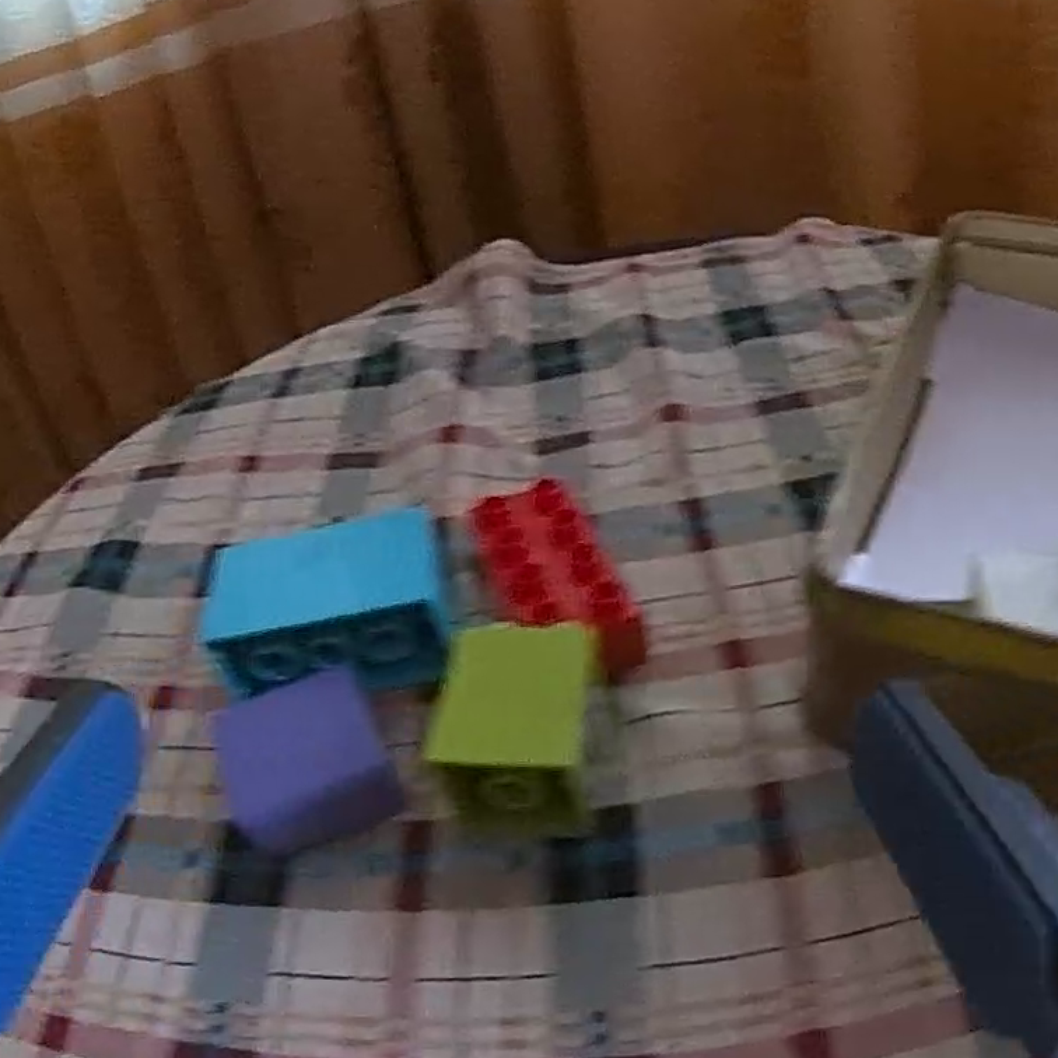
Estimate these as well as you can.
Turning the camera which way, left or right, would fail to move the purple smooth-sided plastic block located at (309, 771) toward the centre of the frame?
right
Of the lime-green cube brick located at (504, 746) and the purple smooth-sided plastic block located at (309, 771), how many sit further right in the photo than the purple smooth-sided plastic block located at (309, 771): none or one?
one
